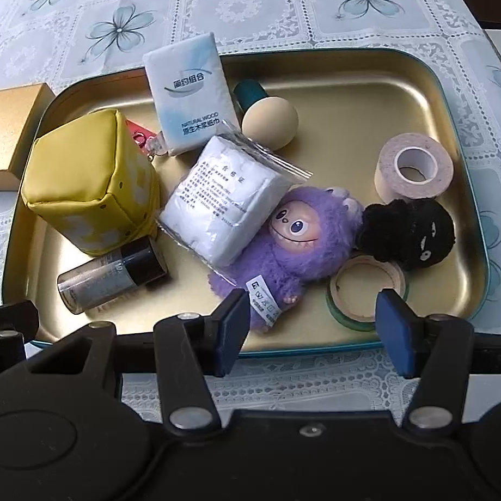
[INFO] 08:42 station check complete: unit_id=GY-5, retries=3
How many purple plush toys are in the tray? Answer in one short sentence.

There is one purple plush toy.

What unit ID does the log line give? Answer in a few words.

GY-5

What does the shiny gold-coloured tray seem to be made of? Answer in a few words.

Metal, by the look of it

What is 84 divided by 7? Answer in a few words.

It is 12

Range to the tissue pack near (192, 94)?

~26.1cm.

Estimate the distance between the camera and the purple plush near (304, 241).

~22.1cm.

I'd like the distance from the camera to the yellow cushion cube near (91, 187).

~19.8cm.

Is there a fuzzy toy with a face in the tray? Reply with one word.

Yes

